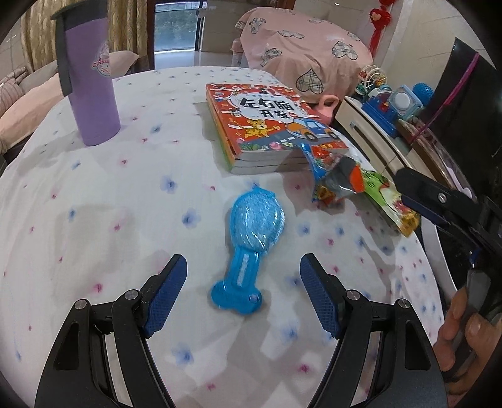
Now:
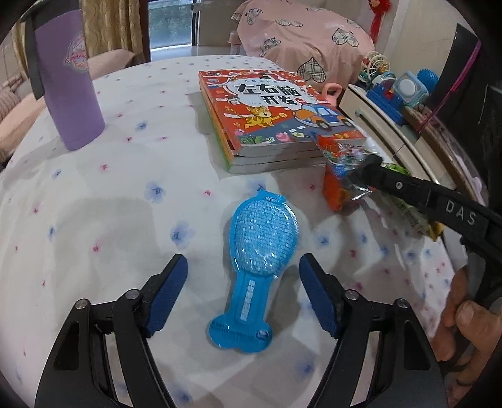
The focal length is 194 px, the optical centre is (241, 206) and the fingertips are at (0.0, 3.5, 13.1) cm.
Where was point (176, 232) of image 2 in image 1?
[187, 217]
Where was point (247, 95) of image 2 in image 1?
[247, 109]
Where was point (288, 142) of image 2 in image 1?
[279, 150]
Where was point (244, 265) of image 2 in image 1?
[241, 242]
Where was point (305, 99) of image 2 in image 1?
[297, 113]
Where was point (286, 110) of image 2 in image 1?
[280, 123]
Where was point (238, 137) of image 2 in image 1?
[239, 145]
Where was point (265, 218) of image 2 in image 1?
[259, 208]
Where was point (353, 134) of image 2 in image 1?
[337, 144]
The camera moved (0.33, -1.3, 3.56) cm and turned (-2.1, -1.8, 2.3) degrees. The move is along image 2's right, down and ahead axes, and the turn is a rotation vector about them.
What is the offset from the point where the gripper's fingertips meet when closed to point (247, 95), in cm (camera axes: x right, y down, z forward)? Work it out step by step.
Match in image 1: (247, 109)
Lens distortion: too large to triangulate
Depth by eye ≈ 18.3 cm
Right of the camera ≈ 0.6 cm
Down from the camera ≈ -11.8 cm
Offset = (right, down, depth) - fingertips = (0.6, -11.8, 18.3) - (0.0, 3.5, 13.1) = (0.6, -15.3, 5.2) cm
Between the fingers? no
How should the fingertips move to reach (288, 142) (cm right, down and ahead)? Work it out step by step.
Match in image 1: (279, 150)
Lens distortion: small
With the camera's turn undone = (279, 150) rotated by (2.1, 1.8, -2.3) degrees = (283, 140)
Shift in x = 283 - 288 = -5 px, too small to triangulate
Depth by eye ≈ 14.8 cm
Right of the camera ≈ 3.8 cm
Down from the camera ≈ -5.2 cm
Offset = (right, down, depth) - fingertips = (3.8, -5.2, 14.8) - (0.0, 3.5, 13.1) = (3.8, -8.7, 1.7) cm
Between the fingers? no
